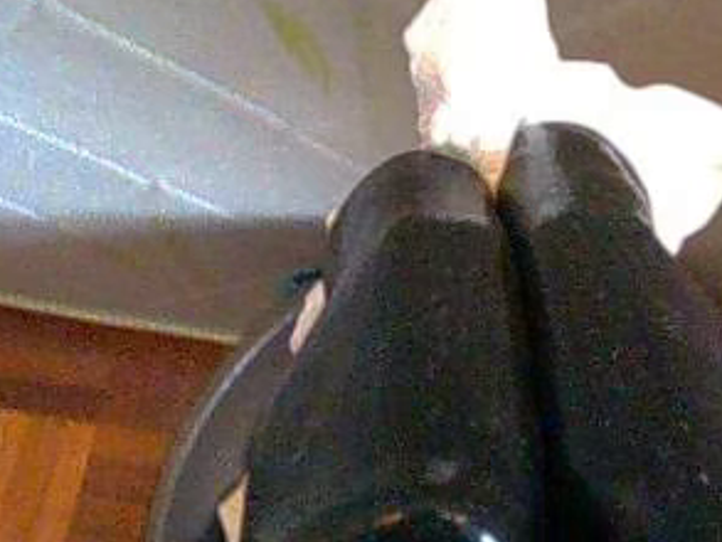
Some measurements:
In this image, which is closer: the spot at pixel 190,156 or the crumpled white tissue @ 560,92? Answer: the crumpled white tissue @ 560,92
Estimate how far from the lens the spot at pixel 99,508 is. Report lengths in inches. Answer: 30 in
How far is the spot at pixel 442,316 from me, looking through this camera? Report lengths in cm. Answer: 6 cm
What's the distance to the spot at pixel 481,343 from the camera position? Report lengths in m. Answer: 0.06 m
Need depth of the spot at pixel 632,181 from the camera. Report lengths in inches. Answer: 3 in
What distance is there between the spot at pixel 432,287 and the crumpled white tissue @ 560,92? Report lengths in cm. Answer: 5 cm
